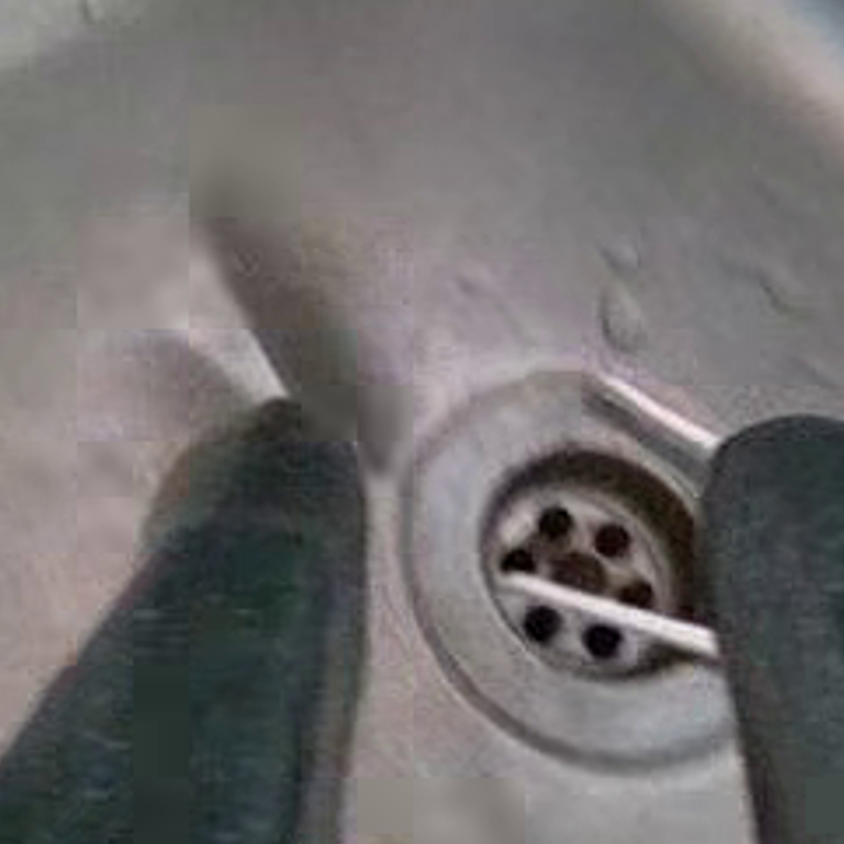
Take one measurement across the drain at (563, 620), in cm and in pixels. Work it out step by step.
True size ≈ 7.6 cm
Opposite edges: (534, 380), (581, 759)
Apparent size = √((581 - 534)² + (759 - 380)²) = 382 px
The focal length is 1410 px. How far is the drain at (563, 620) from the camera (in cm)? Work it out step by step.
Depth = focal length × true size / apparent size = 1410 × 7.6 / 382 = 28.1 cm
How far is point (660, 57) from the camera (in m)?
0.334
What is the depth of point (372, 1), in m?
0.319
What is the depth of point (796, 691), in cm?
7.4
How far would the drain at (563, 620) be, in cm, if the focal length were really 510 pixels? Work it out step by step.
Depth = focal length × true size / apparent size = 510 × 7.6 / 382 = 10.1 cm
